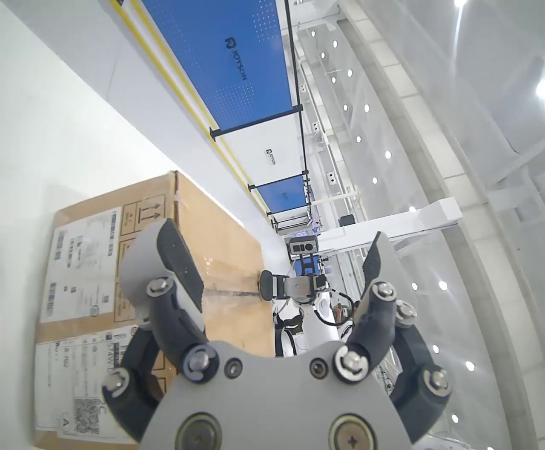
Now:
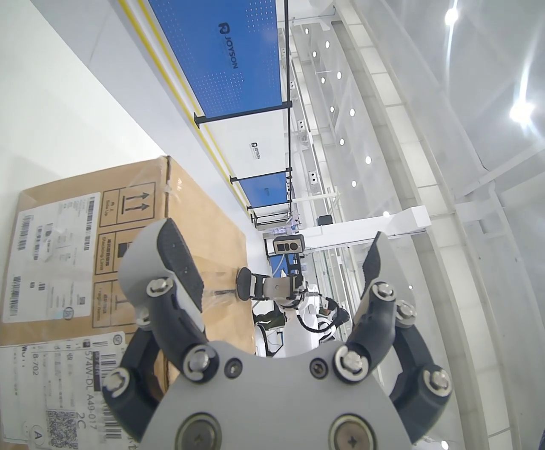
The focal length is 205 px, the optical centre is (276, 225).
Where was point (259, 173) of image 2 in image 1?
[276, 179]
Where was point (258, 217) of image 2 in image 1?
[278, 222]
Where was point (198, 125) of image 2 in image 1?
[214, 138]
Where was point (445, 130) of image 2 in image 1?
[467, 116]
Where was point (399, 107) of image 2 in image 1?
[415, 97]
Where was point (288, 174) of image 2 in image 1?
[305, 176]
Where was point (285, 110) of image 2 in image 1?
[296, 114]
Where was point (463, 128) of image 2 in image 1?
[486, 111]
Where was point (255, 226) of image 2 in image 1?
[276, 231]
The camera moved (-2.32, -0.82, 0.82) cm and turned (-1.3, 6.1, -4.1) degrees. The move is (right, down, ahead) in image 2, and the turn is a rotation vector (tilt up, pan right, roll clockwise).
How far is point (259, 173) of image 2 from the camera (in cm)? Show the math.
In image 1: (276, 179)
Lens distortion: small
Corrected for the turn = (276, 179) rotated by (1.3, -6.1, 4.1) degrees = (258, 173)
Disparity in x = 258 - 259 = -1 px, too small to triangulate
Depth: about 362.9 cm
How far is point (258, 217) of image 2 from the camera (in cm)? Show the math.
In image 1: (278, 222)
Lens distortion: small
Corrected for the turn = (278, 222) rotated by (1.3, -6.1, 4.1) degrees = (257, 217)
Disparity in x = 257 - 258 = -1 px, too small to triangulate
Depth: about 559.9 cm
